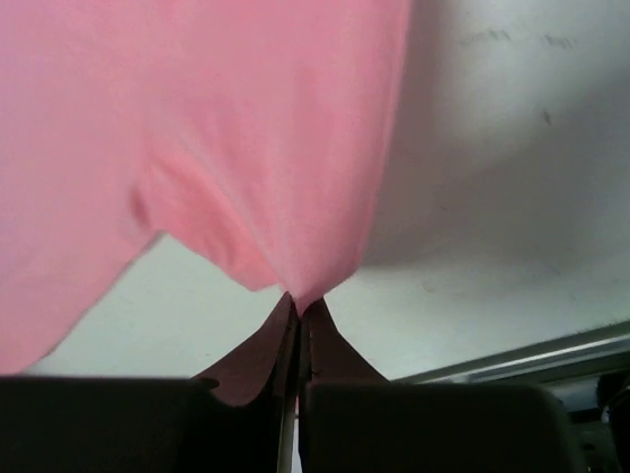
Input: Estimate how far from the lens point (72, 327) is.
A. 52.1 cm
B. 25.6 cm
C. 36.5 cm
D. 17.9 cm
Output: C
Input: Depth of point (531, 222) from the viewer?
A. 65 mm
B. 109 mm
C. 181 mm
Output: C
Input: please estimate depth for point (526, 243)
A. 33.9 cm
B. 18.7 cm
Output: B
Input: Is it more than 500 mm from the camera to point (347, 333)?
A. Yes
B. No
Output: B
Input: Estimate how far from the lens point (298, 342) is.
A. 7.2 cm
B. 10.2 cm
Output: B
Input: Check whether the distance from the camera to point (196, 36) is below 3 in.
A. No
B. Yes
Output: A
